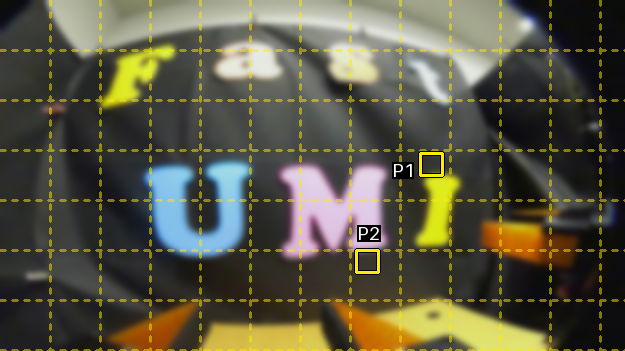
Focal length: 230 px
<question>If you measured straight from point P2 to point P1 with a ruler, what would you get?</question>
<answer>Approx. 46.9 centimeters.</answer>
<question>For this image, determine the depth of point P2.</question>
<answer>Approx. 70.8 centimeters.</answer>
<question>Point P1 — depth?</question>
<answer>Approx. 79.6 centimeters.</answer>
